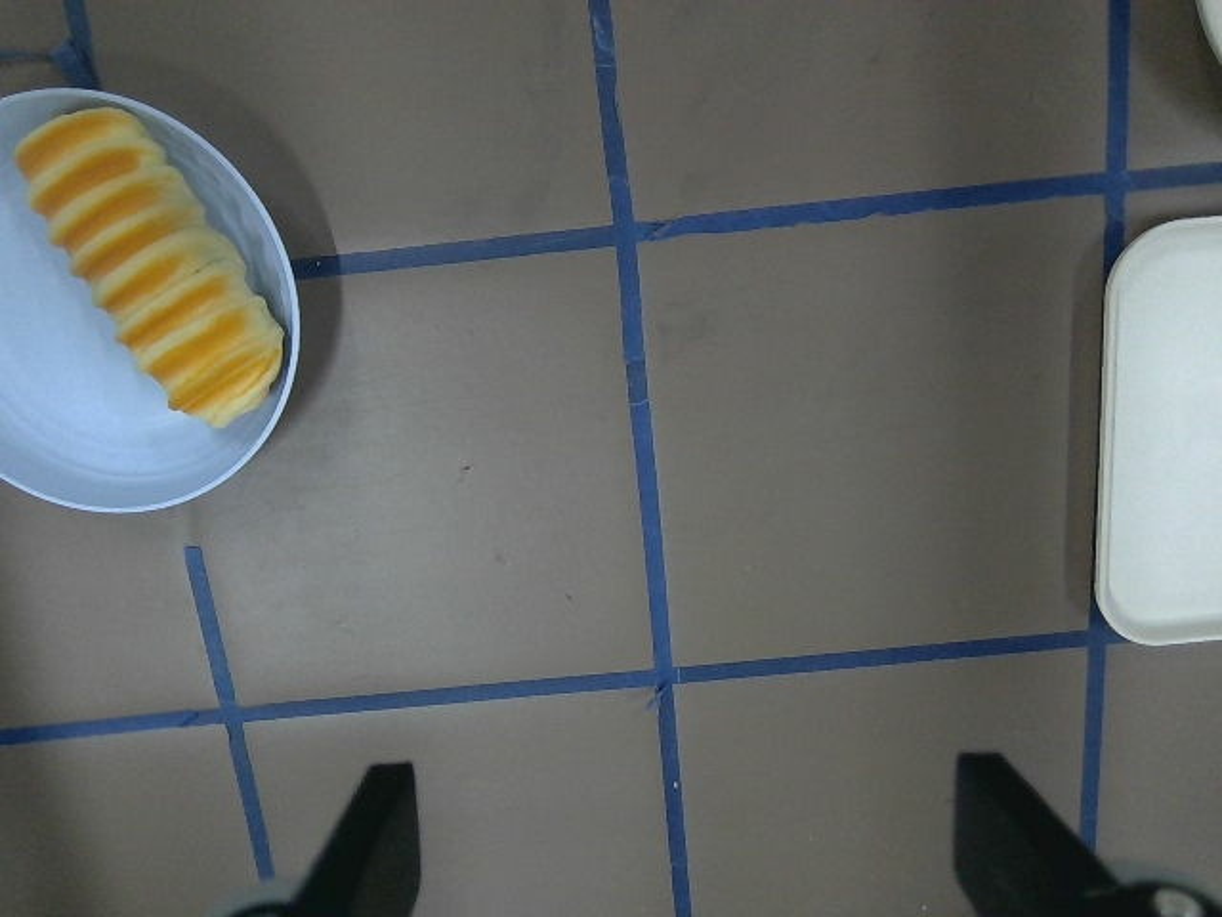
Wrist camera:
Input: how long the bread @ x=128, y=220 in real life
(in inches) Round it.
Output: 6 in
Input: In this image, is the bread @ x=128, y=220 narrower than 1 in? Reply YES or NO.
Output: NO
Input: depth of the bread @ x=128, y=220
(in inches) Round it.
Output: 15 in
